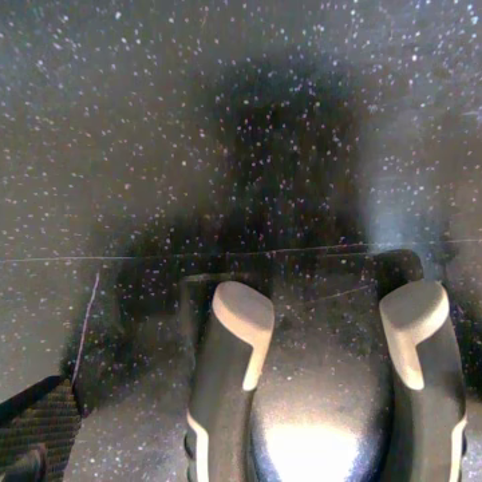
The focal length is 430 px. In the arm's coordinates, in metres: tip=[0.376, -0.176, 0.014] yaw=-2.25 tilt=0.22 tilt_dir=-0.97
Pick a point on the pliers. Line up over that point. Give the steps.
Pliers: pixel (240, 351)
Where the gripper would land: (276, 402)
Error right in the image ≈ -0.008 m
Error up in the image ≈ 0.022 m
Image right, in the arm's axes = (cos(yaw), sin(yaw)) = (cos(-2.25), sin(-2.25)) = (-0.628, -0.778)
Image up, in the arm's axes = (-sin(yaw), cos(yaw)) = (0.778, -0.628)
Move = error right × image right + error up × image up = -0.008 × (-0.628, -0.778) + 0.022 × (0.778, -0.628) = (0.022, -0.008) m
New position = tip + move = (0.376, -0.176) + (0.022, -0.008) = (0.398, -0.184) m
Distance to move = √(0.022² + (-0.008)²) = 0.023 m
Lined up before moving (within 0.02 m)? 0.023 ≥ 0.02, so no
